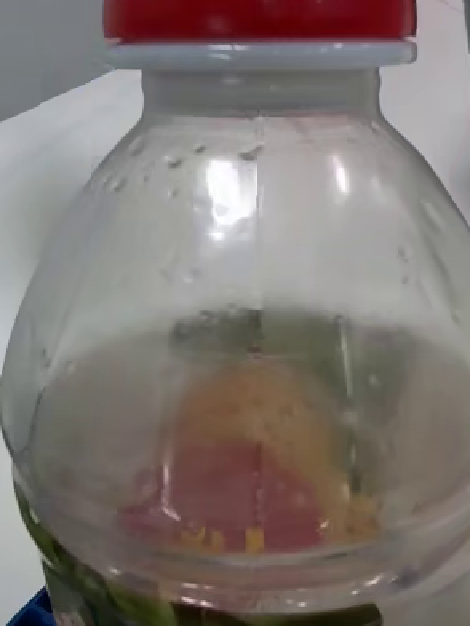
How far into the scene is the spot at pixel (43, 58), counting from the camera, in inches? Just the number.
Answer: 54.8
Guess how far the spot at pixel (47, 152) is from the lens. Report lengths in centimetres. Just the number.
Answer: 74.9
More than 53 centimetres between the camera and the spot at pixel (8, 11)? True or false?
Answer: True
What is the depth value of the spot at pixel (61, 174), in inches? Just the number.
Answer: 27.4
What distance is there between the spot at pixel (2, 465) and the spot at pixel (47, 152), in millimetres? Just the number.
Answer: 438
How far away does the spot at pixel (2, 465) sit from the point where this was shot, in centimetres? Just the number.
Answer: 42.3
